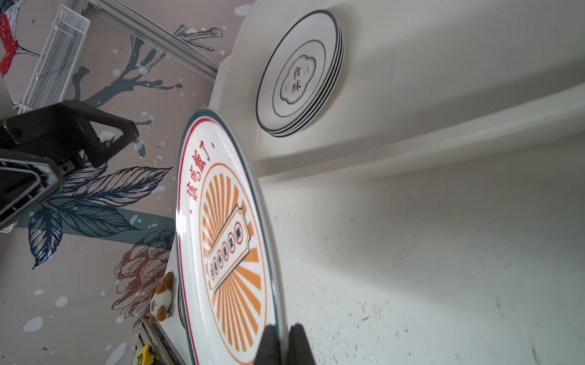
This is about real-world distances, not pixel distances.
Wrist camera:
The direct distance between the spot at pixel (545, 105) and the spot at pixel (249, 18) works out to 17.9 in.
In this image, the spot at pixel (63, 144) is behind the spot at pixel (509, 265) by roughly 2.7 in.
Seen from the camera, of the spot at pixel (368, 349) and the spot at pixel (98, 102) the further one is the spot at pixel (98, 102).
Between the spot at pixel (98, 102) and the spot at pixel (368, 349), the distance is 30.9 in.
The real-world distance between the spot at pixel (50, 147) and the spot at pixel (63, 144) is approximately 0.6 in.
Of the pair the spot at pixel (249, 18) and the spot at pixel (50, 147), the one farther out is the spot at pixel (249, 18).
